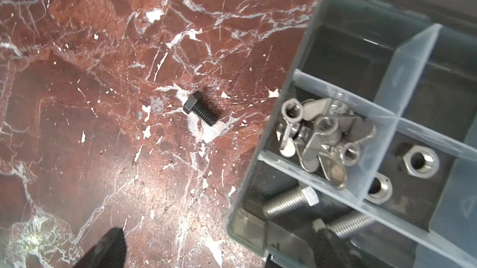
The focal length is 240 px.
Suppose the black screw at <194, 106> got nudged directly away from the translucent divider at <411, 55>. Would it move to the left or right in the image? Answer in JSON.
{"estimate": "left"}
If the frame were rotated by two half-turns, where would the translucent divider at <411, 55> sit relative to the black screw at <194, 106>, right or left? Answer in JSON.
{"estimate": "right"}
If you pan a magnifier upward starting at the photo's bottom edge, which of the black screw at <194, 106> or the translucent divider at <411, 55> does it pass over first? Answer in JSON.
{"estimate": "the black screw"}
